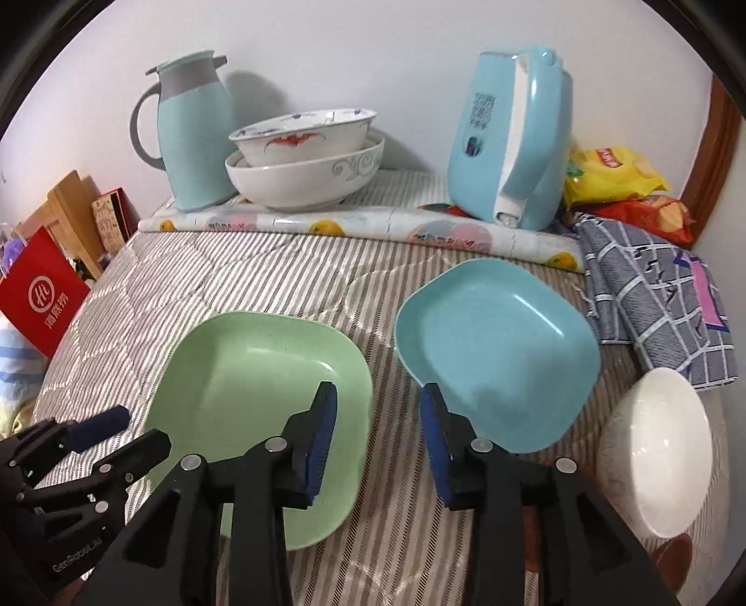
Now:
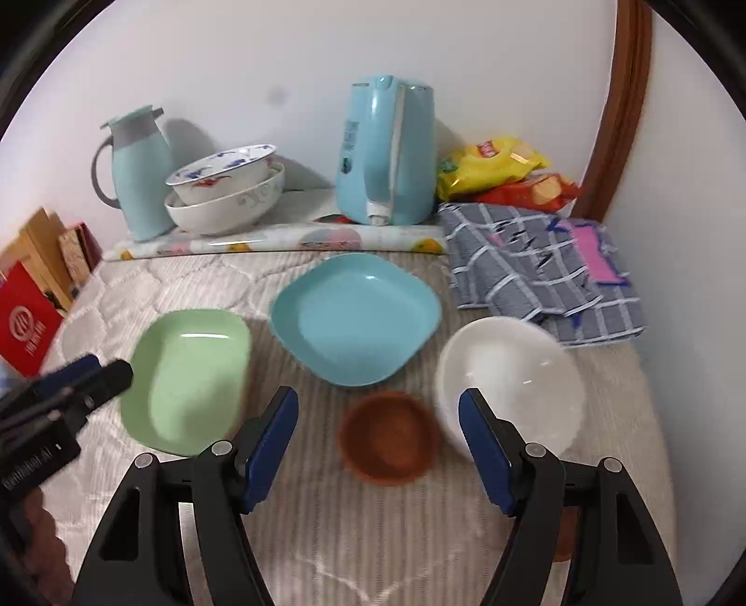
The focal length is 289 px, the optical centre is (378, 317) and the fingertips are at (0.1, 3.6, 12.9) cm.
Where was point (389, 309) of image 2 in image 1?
[537, 338]
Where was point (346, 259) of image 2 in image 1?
[484, 266]
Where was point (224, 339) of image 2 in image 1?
[316, 364]
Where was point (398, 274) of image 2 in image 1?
[548, 296]
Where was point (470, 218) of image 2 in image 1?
[616, 238]
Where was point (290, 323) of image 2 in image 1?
[413, 344]
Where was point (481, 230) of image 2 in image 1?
[628, 255]
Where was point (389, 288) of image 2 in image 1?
[534, 311]
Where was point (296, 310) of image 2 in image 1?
[420, 328]
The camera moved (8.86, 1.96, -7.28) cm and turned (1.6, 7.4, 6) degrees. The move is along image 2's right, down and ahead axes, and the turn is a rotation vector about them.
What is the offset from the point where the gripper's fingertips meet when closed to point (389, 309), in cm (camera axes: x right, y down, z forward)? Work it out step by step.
In image 1: (537, 338)
Lens distortion: too large to triangulate
Depth by eye ≈ 29.3 cm
Right of the camera = (x − centre x) × depth / focal length = (389 − 378) × 29.3 / 289 = 1.1 cm
Down from the camera = (y − centre y) × depth / focal length = (309 − 317) × 29.3 / 289 = -0.8 cm
Offset = (right, down, depth) − fingertips = (1.1, -0.8, 29.3) − (0.1, 3.6, 12.9) = (1.0, -4.4, 16.4) cm
Is that point where the fingertips would close? no
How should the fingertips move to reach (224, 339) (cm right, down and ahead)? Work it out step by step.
In image 1: (316, 364)
Lens distortion: too large to triangulate
Depth by eye ≈ 24.9 cm
Right of the camera ≈ -14.9 cm
Down from the camera ≈ 2.1 cm
Offset = (right, down, depth) − fingertips = (-14.9, 2.1, 24.9) − (0.1, 3.6, 12.9) = (-15.0, -1.5, 12.0) cm
Is that point where the fingertips would close? no
